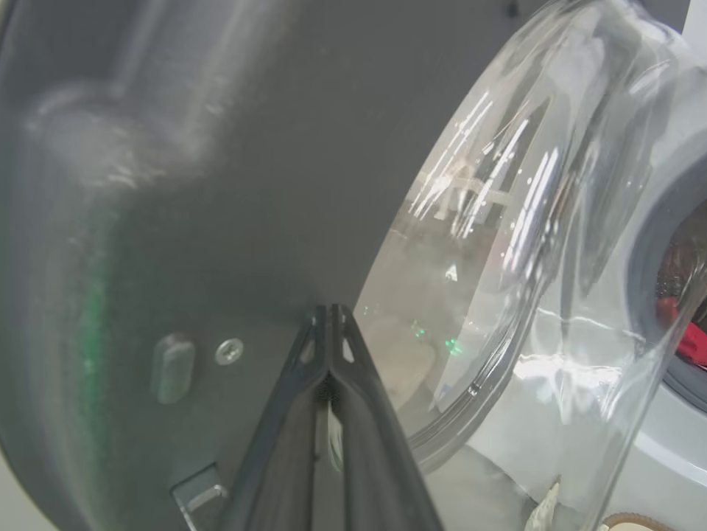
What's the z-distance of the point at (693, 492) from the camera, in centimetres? 42.8 cm
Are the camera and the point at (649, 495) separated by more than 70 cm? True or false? false
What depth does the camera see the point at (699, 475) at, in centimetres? 41.9 cm
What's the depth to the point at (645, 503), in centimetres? 46.4 cm
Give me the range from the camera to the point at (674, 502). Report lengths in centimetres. 44.5 cm
